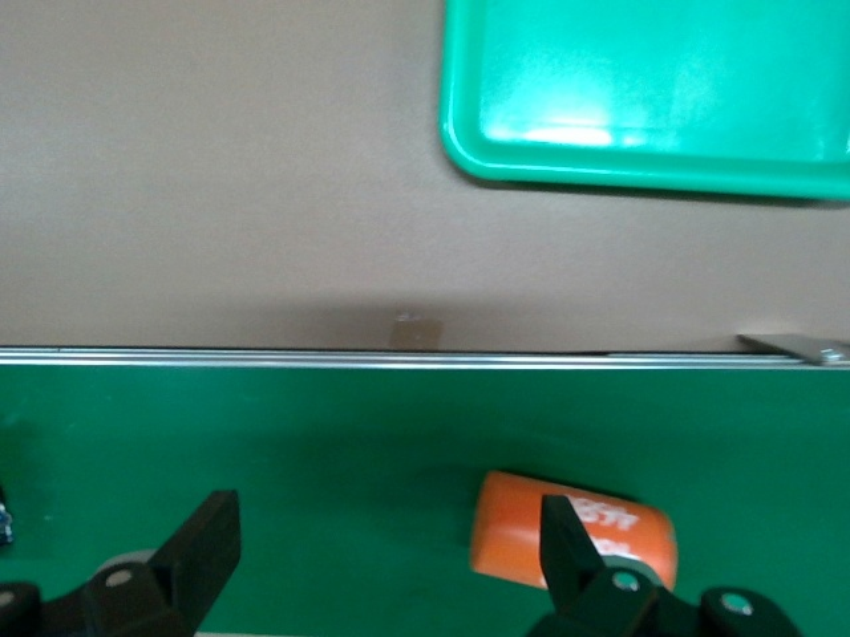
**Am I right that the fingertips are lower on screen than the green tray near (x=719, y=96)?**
Yes.

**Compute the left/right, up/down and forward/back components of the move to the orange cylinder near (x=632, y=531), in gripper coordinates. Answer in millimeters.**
The TCP reaches the orange cylinder near (x=632, y=531) after a tool-frame translation of 102 millimeters to the right, 40 millimeters down and 56 millimeters forward.

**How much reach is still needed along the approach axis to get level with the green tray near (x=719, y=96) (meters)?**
Looks like 0.133 meters.

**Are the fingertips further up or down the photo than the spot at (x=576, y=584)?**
In the photo, the fingertips appear further up.

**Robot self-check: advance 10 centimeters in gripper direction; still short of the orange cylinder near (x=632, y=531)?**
No

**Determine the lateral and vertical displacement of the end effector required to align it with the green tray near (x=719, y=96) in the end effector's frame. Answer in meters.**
The in-plane displacement from the gripper axis to the green tray near (x=719, y=96) amounts to 0.171 meters to the right and 0.168 meters up.

